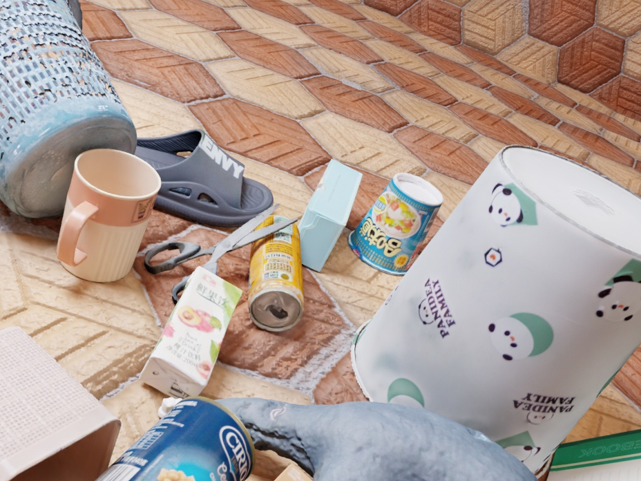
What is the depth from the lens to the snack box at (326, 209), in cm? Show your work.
Opposite edges: (350, 168), (302, 264)
Physical span across the line of sight: about 14.0 cm
Apparent span = sqrt((350 - 302)^2 + (264 - 168)^2) = 107 px
Focal length: about 630 px
Depth = focal length * physical span / apparent span = 630 * 14.0 / 107 = 82.4 cm
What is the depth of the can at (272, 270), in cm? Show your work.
Opposite edges: (276, 231), (282, 331)
Physical span across the line of sight: about 10.9 cm
Apparent span = sqrt((282 - 276)^2 + (331 - 231)^2) = 100 px
Depth = focal length * physical span / apparent span = 630 * 10.9 / 100 = 68.7 cm
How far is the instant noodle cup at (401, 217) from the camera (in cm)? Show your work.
Opposite edges: (420, 177), (369, 265)
Physical span across the line of sight: about 13.5 cm
Apparent span = sqrt((420 - 369)^2 + (265 - 177)^2) = 102 px
Depth = focal length * physical span / apparent span = 630 * 13.5 / 102 = 83.4 cm
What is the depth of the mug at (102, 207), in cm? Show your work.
Opposite edges: (122, 151), (92, 281)
Physical span across the line of sight: about 12.8 cm
Apparent span = sqrt((122 - 92)^2 + (281 - 151)^2) = 133 px
Depth = focal length * physical span / apparent span = 630 * 12.8 / 133 = 60.6 cm
